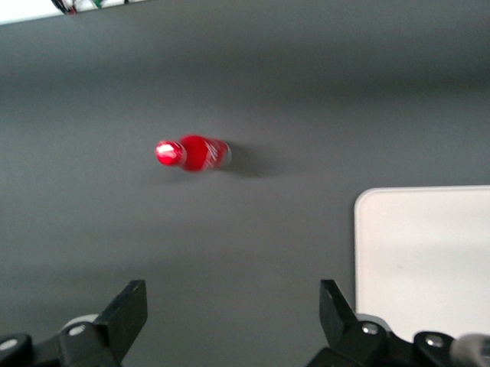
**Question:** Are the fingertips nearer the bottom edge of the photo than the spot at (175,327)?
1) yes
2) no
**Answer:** 2

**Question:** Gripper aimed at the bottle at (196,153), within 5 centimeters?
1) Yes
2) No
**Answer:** 2

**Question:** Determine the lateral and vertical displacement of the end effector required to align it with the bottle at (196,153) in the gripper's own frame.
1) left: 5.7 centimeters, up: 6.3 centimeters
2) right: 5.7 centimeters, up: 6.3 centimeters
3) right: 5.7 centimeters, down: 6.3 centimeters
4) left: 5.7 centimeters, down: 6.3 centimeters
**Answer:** 1

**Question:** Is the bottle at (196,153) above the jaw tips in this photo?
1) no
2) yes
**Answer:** 2

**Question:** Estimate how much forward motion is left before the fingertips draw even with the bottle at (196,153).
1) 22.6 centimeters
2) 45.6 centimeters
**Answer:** 1

